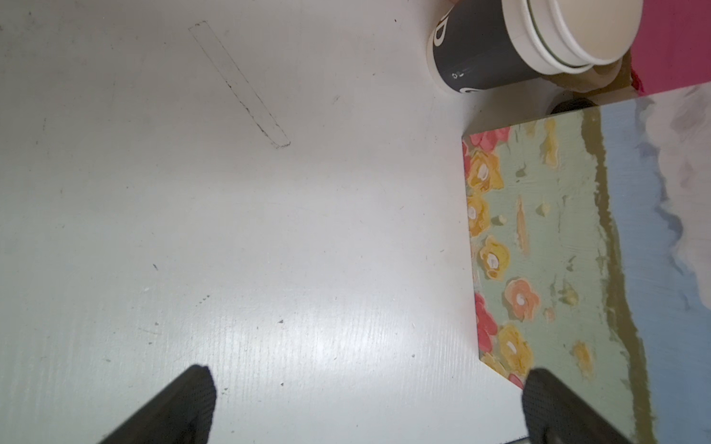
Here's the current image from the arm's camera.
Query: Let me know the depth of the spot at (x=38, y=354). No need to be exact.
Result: 193 mm.
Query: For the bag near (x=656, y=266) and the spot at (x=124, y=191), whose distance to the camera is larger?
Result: The spot at (x=124, y=191).
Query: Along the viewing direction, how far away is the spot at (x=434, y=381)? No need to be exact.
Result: 303 mm.
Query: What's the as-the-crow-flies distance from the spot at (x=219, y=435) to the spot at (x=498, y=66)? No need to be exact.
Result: 309 mm.
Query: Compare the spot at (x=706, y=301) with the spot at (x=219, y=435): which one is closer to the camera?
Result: The spot at (x=706, y=301).
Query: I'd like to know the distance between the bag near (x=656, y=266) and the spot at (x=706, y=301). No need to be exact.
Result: 23 mm.
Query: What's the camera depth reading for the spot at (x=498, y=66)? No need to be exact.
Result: 212 mm.
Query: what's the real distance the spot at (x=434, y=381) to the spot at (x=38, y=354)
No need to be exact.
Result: 285 mm.
